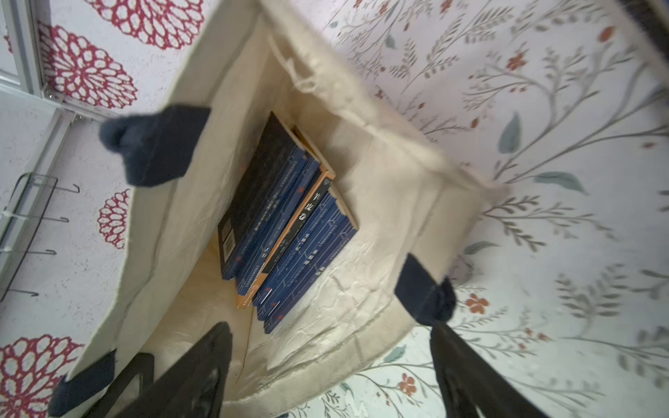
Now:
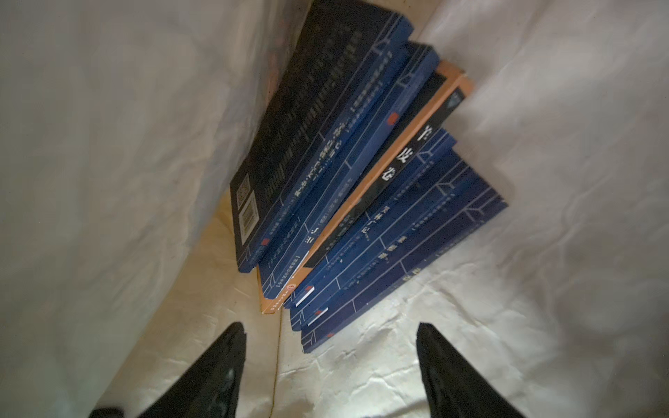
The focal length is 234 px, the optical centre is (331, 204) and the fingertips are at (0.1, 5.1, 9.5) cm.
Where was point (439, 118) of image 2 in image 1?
[321, 189]
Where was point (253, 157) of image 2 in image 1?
[233, 207]
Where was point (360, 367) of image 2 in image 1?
[293, 328]
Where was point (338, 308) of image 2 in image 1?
[284, 299]
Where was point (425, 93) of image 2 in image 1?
[315, 178]
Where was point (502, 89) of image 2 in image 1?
[362, 171]
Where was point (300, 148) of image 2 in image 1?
[257, 204]
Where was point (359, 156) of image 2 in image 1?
[287, 208]
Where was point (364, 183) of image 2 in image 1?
[291, 222]
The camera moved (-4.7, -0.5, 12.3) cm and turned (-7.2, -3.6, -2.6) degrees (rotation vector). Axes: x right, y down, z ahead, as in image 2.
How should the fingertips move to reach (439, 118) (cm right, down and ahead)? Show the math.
Match in image 1: (321, 189)
Lens distortion: small
Corrected for the turn = (321, 189) rotated by (7.2, 3.6, 2.6) degrees = (337, 159)
Parallax in x = 337 - 439 = -102 px
Pixels from centre = 337 - 331 = 6 px
Depth = (focal length * move right - pixels from centre * move ahead) / parallax = (234 * (-4.7) - 6 * 12.3) / (-102) = (-1099.8 - 73.8) / (-102) = -1173.6 / (-102) = 11.5 cm
Right of the camera ≈ 5.3 cm
Down from the camera ≈ -4.0 cm
Offset = (right, down, depth) - fingertips = (5.3, -4.0, 11.5) - (0.1, 5.1, 9.5) = (5.2, -9.1, 2.0) cm
Would closing now pinch that exact spot? no
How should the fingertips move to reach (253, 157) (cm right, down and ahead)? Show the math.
Match in image 1: (233, 207)
Lens distortion: small, but non-square pixels can throw off triangulation
Estimated depth ≈ 19.6 cm
Right of the camera ≈ -6.6 cm
Down from the camera ≈ -3.7 cm
Offset = (right, down, depth) - fingertips = (-6.6, -3.7, 19.6) - (0.1, 5.1, 9.5) = (-6.7, -8.8, 10.1) cm
Would closing now pinch that exact spot? no
